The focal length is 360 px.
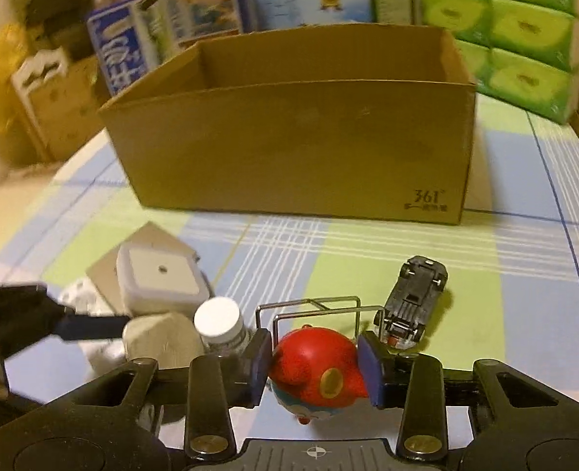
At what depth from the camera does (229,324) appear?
218 millimetres

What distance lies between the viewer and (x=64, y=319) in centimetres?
18.4

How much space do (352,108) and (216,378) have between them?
0.211 metres

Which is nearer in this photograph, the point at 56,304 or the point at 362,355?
the point at 362,355

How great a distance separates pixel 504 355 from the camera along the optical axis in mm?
197

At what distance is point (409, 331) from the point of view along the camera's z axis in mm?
212

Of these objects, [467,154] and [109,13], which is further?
[109,13]

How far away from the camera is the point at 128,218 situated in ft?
1.264

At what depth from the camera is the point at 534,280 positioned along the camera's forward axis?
0.235 meters

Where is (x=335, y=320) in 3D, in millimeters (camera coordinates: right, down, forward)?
(32, 58, 246)

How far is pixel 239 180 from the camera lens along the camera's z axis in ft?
1.062

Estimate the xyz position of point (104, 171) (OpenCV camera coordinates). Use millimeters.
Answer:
(-276, -96, 490)

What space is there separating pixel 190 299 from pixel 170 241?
0.333 ft

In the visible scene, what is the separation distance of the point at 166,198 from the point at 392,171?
0.758 feet

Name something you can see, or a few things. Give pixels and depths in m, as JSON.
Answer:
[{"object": "red figurine", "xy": [316, 373], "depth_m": 0.125}, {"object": "cardboard box", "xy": [296, 148], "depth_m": 0.283}]

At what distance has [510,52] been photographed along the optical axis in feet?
1.319

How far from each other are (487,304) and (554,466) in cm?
21.8

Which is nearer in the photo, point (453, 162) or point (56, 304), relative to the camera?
point (56, 304)
